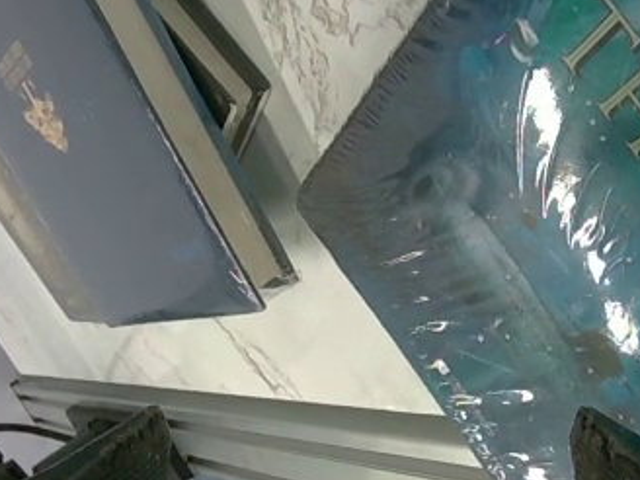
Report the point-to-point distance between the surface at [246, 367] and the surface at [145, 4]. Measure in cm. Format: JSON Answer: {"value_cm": 19.0}
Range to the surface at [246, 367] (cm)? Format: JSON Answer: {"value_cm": 37.2}
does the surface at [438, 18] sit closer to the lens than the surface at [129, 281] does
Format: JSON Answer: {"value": true}
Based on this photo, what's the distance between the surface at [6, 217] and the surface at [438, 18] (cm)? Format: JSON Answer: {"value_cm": 31.7}
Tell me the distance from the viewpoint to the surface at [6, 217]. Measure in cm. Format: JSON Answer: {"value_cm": 40.8}
